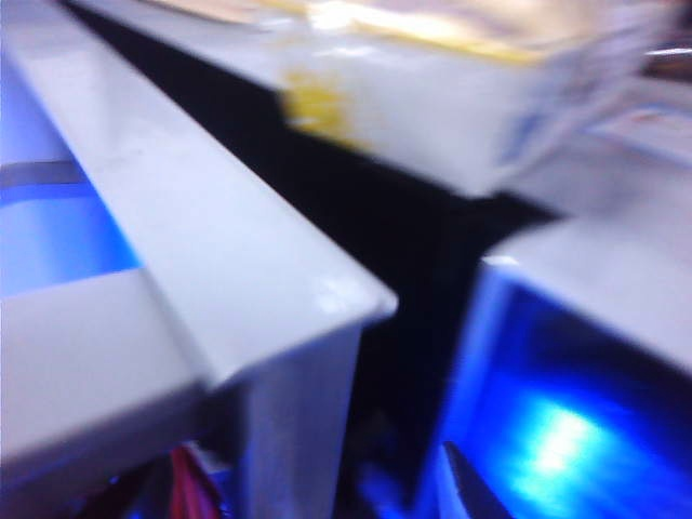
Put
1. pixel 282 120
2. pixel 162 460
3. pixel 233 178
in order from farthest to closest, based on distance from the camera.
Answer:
pixel 282 120 > pixel 233 178 > pixel 162 460

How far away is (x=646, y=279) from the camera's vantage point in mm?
98

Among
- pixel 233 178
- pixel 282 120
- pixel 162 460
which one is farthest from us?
pixel 282 120

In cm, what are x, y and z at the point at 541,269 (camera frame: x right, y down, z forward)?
(3.8, 0.2, 10.0)

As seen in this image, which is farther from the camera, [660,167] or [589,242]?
[660,167]

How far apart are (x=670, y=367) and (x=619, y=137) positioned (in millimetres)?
105

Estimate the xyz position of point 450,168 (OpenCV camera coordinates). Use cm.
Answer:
(2.2, -2.1, 11.3)

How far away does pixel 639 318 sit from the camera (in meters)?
0.09

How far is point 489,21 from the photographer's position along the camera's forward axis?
0.11 meters

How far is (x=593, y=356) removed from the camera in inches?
3.68

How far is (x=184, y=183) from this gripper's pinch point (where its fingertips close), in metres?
0.06

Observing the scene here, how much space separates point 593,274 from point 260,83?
0.442 feet

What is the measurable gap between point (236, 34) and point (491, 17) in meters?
0.17

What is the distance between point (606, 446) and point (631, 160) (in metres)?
0.09

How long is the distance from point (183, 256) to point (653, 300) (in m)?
0.09

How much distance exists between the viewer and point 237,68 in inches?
7.60

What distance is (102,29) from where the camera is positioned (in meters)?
0.25

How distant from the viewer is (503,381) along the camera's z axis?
111 millimetres

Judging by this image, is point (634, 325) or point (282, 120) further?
point (282, 120)

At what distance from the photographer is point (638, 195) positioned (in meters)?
0.13

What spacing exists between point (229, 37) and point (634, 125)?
17.9 centimetres

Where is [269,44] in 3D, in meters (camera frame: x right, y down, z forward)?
(-0.038, -0.099, 0.230)

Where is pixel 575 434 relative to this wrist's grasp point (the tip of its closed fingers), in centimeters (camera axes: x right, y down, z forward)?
(5.5, -0.1, 0.6)

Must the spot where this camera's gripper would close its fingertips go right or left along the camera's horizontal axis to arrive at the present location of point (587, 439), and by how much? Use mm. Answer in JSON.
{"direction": "right", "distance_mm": 57}

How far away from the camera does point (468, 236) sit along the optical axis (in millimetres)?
113
